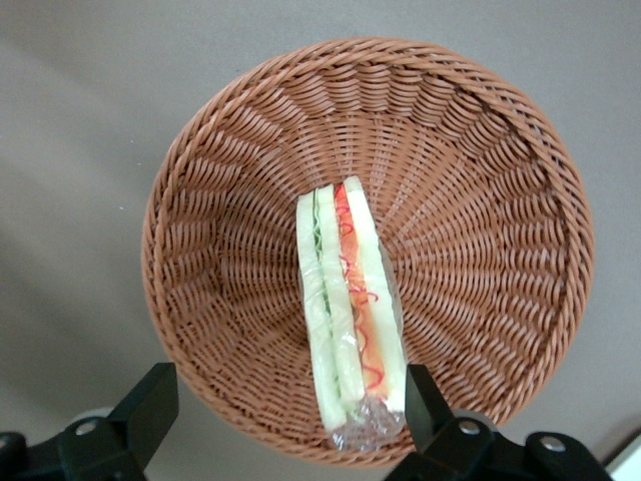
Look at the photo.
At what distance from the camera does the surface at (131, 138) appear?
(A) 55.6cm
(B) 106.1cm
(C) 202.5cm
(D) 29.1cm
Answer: (D) 29.1cm
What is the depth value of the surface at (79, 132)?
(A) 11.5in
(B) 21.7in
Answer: (A) 11.5in
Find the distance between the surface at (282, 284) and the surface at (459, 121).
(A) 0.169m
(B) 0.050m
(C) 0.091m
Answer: (A) 0.169m
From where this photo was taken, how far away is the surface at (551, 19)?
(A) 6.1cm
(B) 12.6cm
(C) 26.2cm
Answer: (C) 26.2cm
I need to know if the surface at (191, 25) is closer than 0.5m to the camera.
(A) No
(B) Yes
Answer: (B) Yes
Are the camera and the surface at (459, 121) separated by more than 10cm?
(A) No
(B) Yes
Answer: (B) Yes
